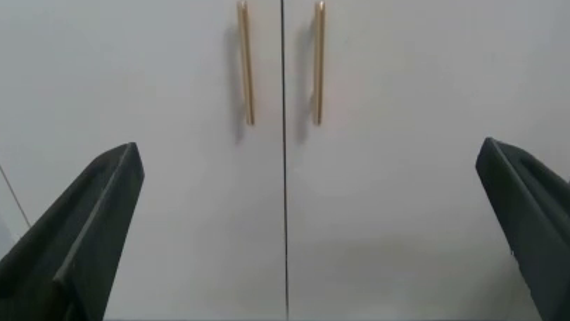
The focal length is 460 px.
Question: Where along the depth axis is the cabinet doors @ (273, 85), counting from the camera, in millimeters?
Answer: 553 millimeters.

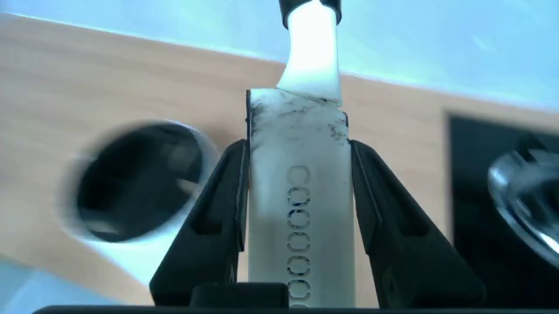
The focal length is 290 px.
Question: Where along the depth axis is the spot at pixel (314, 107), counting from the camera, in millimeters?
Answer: 143 millimeters.

